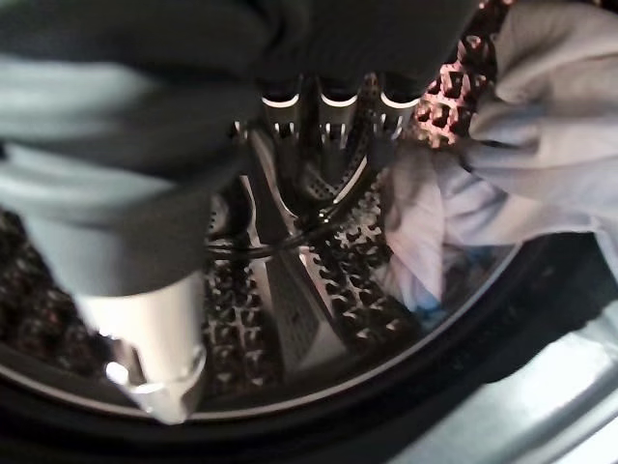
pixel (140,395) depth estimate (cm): 9
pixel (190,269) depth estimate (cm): 8
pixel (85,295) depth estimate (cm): 7
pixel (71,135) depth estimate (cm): 5
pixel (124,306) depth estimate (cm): 7
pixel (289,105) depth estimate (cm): 12
